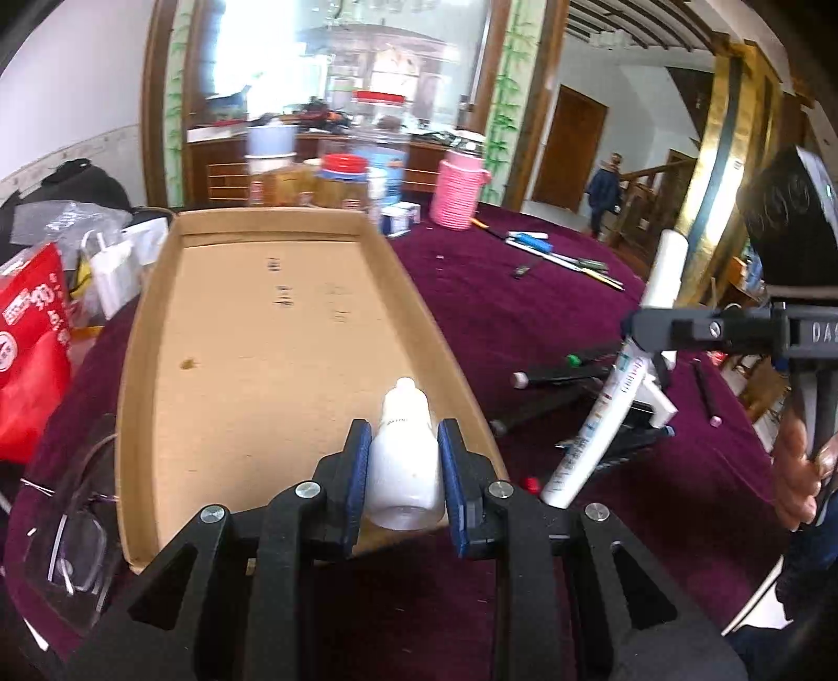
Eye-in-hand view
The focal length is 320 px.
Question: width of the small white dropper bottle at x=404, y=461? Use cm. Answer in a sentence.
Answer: The small white dropper bottle at x=404, y=461 is roughly 2.3 centimetres across.

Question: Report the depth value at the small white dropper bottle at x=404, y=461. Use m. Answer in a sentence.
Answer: The camera sees the small white dropper bottle at x=404, y=461 at a depth of 0.098 metres.

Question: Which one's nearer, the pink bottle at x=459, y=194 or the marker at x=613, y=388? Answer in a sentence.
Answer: Depth-wise, of the pink bottle at x=459, y=194 and the marker at x=613, y=388, the nearer is the marker.

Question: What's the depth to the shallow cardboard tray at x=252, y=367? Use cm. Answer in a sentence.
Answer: The distance between the lens and the shallow cardboard tray at x=252, y=367 is 20.3 centimetres.

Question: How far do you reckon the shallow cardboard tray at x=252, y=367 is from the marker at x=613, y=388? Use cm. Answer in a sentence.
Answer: The actual distance between the shallow cardboard tray at x=252, y=367 and the marker at x=613, y=388 is close to 21.3 centimetres.

